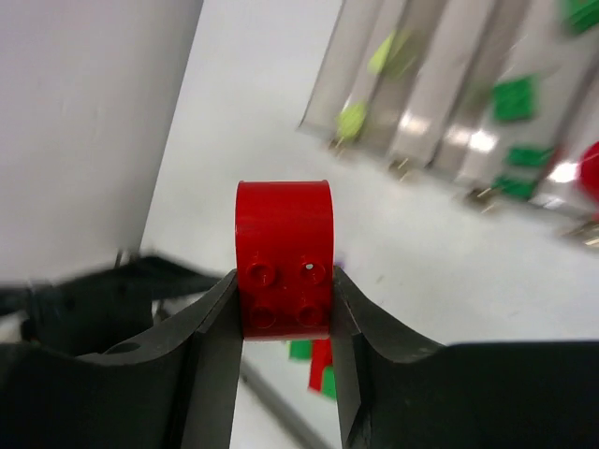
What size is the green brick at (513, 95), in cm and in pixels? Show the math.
Actual span ~ 3.3 cm
Edge pixels: (513, 79), (515, 119)
Span in the image = sqrt((515 - 513)**2 + (119 - 79)**2) = 40 px
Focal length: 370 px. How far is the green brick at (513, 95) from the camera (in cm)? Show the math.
Depth = focal length * actual span / span in the image = 370 * 3.3 / 40 = 30.5 cm
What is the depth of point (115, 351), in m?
0.072
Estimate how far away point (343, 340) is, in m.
0.091
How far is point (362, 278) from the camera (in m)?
0.412
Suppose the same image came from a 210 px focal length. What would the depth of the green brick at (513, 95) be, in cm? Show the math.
Depth = focal length * actual span / span in the image = 210 * 3.3 / 40 = 17.3 cm
